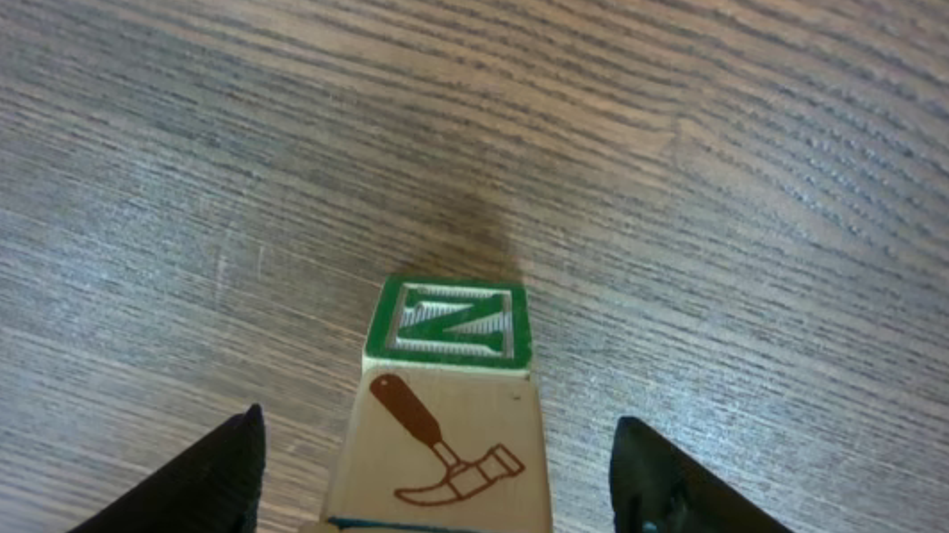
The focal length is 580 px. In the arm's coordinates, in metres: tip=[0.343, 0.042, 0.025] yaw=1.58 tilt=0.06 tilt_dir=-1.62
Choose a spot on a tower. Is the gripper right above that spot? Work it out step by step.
Tower: at (446, 380)
Going straight down, the gripper lands at: (446, 320)
Offset right in the picture ≈ 0.001 m
Offset up in the picture ≈ 0.012 m (measured in the arm's xy plane; from this camera angle, the point appears below the landing spot)
Picture right, in the arm's axes = (cos(yaw), sin(yaw)) = (cos(1.58), sin(1.58)) = (-0.009, 1.000)
Picture up, in the arm's axes = (-sin(yaw), cos(yaw)) = (-1.000, -0.009)
Move = offset right × picture right + offset up × picture up = 0.001 × (-0.009, 1.000) + 0.012 × (-1.000, -0.009) = (-0.012, 0.001) m
Target = tip + move = (0.343, 0.042) + (-0.012, 0.001) = (0.331, 0.043) m
Distance to move = √((-0.012)² + 0.001²) = 0.012 m
Lined up (within 0.02 m)? 0.012 < 0.02, so yes
